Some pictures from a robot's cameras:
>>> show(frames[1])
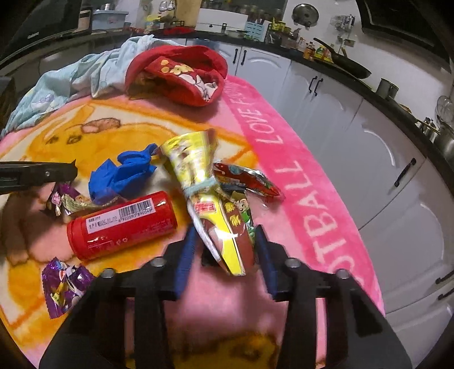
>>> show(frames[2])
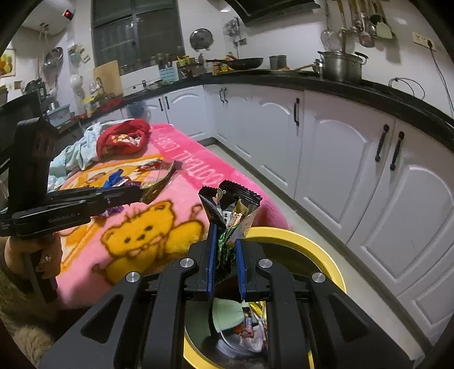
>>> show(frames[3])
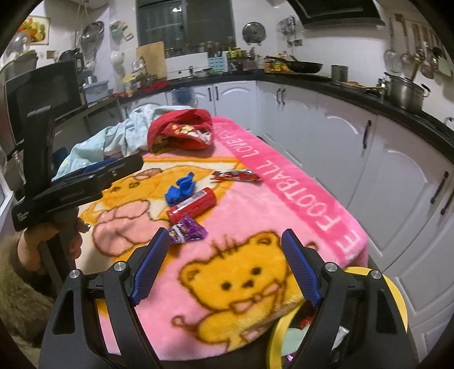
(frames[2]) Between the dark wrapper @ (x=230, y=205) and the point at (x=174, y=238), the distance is 162 mm.
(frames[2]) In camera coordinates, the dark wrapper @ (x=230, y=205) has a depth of 128 mm.
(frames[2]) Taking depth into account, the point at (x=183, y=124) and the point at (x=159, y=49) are 1148 mm apart.
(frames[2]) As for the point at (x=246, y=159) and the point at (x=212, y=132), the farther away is the point at (x=212, y=132).
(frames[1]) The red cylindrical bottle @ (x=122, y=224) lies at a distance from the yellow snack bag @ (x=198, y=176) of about 67 mm.
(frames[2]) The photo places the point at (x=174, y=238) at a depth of 251 mm.
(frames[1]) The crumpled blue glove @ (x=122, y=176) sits 124 mm from the camera.
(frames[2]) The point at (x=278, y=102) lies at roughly 744 mm from the camera.
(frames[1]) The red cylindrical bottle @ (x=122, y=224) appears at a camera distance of 106 mm.
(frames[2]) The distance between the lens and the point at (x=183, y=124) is 1615 mm.
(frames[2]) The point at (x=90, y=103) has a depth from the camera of 1383 mm.
